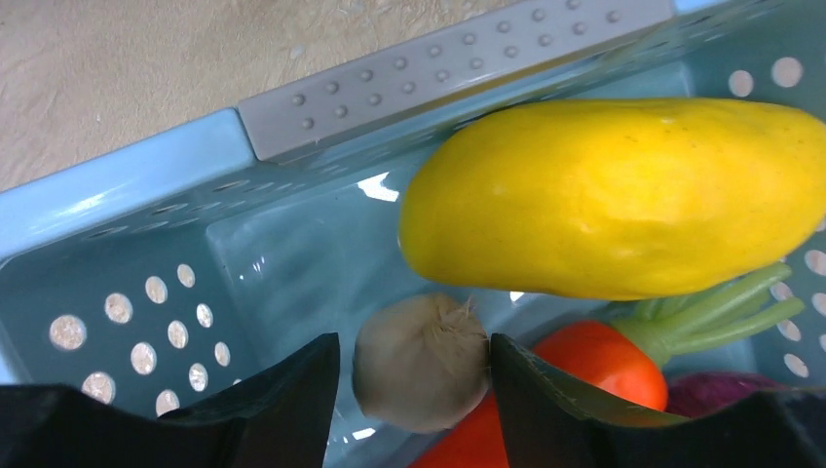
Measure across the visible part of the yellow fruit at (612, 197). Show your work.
Physical span ≈ 5.5 cm
Edge pixels: (612, 100), (612, 299)
Apparent span = 299 − 100 = 199 px
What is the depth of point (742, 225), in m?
0.103
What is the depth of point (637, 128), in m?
0.104
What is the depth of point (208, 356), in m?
0.137
